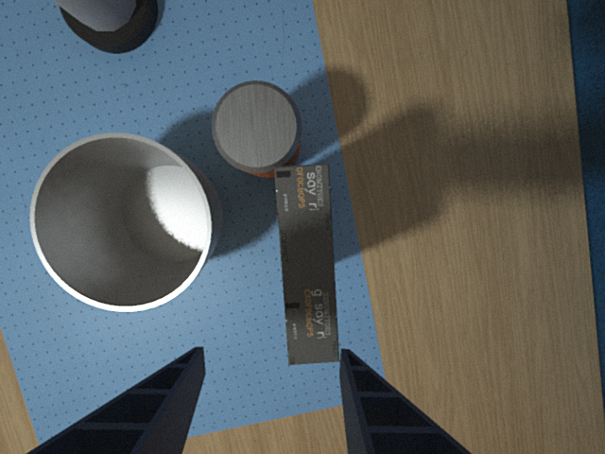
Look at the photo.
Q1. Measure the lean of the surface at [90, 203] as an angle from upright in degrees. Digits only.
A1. 9

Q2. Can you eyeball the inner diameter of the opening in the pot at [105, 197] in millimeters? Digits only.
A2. 133

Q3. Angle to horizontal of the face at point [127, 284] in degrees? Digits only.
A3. 83

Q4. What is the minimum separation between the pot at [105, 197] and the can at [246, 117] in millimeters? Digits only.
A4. 27

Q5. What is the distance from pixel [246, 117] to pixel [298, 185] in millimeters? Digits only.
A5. 100

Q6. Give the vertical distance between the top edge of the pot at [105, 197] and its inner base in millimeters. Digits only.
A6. 105

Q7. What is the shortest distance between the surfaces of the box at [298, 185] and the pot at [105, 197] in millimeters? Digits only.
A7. 58

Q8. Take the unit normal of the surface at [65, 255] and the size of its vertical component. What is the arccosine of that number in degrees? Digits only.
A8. 86

